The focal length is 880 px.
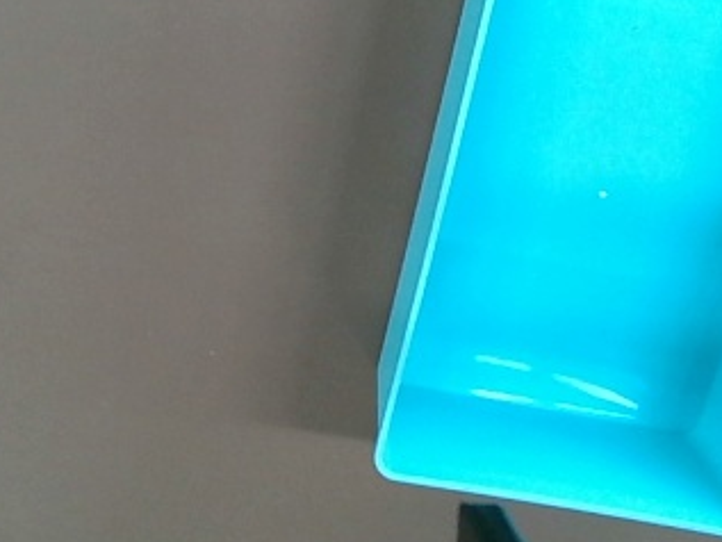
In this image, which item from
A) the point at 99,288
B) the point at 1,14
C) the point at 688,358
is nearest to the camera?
the point at 1,14

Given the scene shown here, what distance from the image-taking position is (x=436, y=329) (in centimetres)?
59.0

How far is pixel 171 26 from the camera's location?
507 millimetres

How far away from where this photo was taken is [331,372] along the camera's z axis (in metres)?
0.59

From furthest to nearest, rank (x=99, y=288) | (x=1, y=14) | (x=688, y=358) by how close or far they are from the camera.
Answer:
(x=688, y=358) → (x=99, y=288) → (x=1, y=14)

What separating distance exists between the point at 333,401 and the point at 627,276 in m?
0.21

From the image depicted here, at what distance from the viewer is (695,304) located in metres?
0.59

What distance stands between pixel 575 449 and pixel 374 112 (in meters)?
0.24

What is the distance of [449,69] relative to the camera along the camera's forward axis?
530 millimetres

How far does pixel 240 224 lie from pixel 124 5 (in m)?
0.15

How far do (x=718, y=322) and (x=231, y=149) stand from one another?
333 millimetres

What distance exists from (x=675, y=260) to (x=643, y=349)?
0.06 m

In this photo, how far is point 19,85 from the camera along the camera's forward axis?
0.51 m

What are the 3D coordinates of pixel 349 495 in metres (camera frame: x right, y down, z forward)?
(-0.010, 0.155, 0.629)

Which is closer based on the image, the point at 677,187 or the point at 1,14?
the point at 1,14

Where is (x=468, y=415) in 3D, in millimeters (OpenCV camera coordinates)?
(67, 92, 587)

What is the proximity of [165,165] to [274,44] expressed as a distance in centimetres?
10.1

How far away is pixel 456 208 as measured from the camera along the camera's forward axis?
0.56m

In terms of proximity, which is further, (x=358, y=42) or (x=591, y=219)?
(x=591, y=219)

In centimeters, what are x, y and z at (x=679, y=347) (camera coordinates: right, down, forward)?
(20.5, 4.8, 60.3)

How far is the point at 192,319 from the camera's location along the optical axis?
574mm

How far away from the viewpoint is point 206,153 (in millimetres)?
536

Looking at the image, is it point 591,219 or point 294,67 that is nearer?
point 294,67
